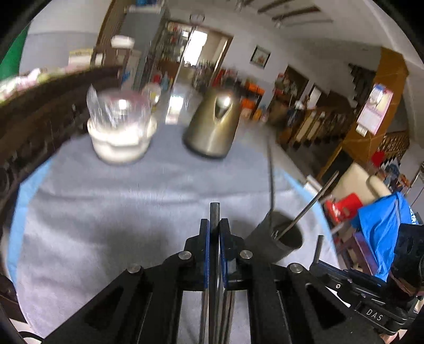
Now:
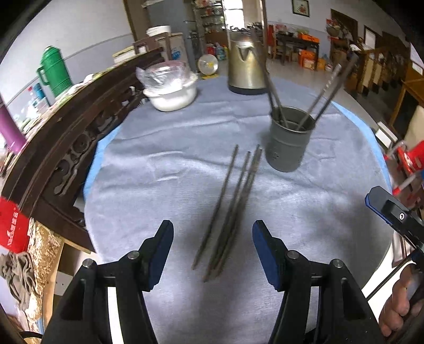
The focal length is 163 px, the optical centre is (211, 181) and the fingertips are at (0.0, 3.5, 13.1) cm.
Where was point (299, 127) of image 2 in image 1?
[280, 235]
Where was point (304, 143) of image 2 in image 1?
[284, 254]
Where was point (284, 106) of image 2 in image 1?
[275, 210]
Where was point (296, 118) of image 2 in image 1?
[279, 223]
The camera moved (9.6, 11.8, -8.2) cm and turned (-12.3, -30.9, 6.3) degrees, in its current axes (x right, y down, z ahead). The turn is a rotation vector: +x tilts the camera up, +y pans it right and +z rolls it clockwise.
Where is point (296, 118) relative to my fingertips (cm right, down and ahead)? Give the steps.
Same point in image 1: (279, 223)
Lens distortion: noticeable, but triangulation still works here
Without the rotation = (279, 223) rotated by (12.3, 30.9, -6.3) degrees = (430, 181)
Shift in x = 430 - 296 = 134 px
Pixels from centre = 430 - 211 = 219 px
Depth = (focal length × move right - pixels from centre × move ahead) / shift = (163 × 9.6 - 219 × (-8.2)) / 134 = (1564.8 - (-1795.8)) / 134 = 3360.6 / 134 = 25.1 cm
Right of the camera ≈ 15.4 cm
Down from the camera ≈ -11.4 cm
Offset = (right, down, depth) - fingertips = (15.4, -11.4, 25.1) - (0.0, 3.5, 13.1) = (15.4, -14.9, 12.0) cm
Between the fingers? no
